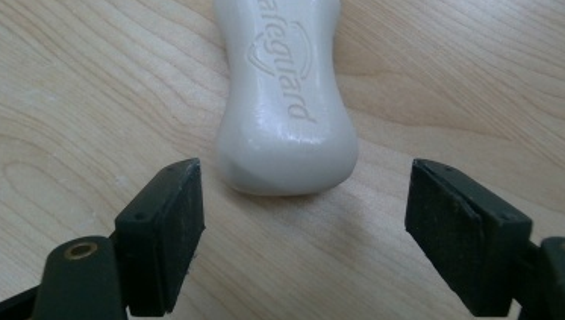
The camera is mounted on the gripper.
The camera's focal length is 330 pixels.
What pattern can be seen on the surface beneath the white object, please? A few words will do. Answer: Light brown wood grain
Please report the distance between the lens and the point at column 264, row 222. Roughly is fine. Answer: Approximately 129mm.
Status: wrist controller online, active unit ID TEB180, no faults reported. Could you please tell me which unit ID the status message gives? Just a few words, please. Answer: TEB180
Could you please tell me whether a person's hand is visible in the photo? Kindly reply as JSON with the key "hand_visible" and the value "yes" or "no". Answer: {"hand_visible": "no"}
From where the camera sits, does the point at column 152, row 156 lie nearer than the soap bar at column 285, row 96? True or false? Answer: false
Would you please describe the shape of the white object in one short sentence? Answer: It is rounded at the end and narrows towards the middle.
Estimate how far the point at column 28, row 243 lies from the soap bar at column 285, row 96 in the physical scene. Roughly is fine. Answer: About 113mm apart.
